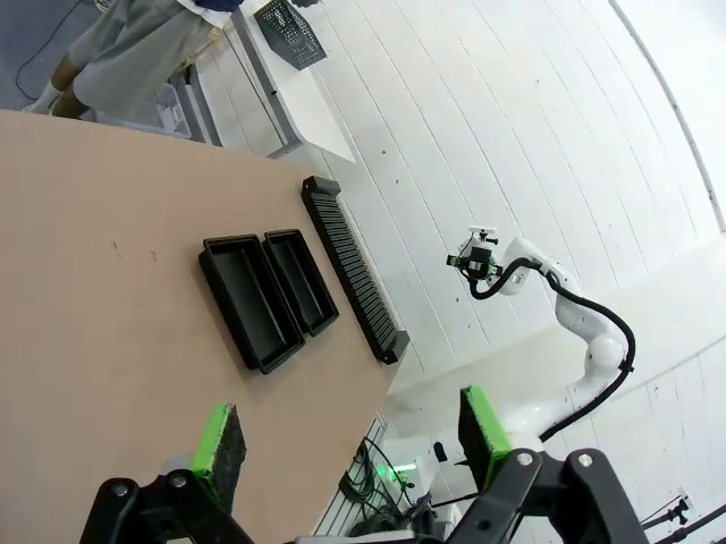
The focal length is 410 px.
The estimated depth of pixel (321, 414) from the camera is 0.64 meters.
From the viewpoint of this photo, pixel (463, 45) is 1.91 meters away.
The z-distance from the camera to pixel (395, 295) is 2.16 meters.
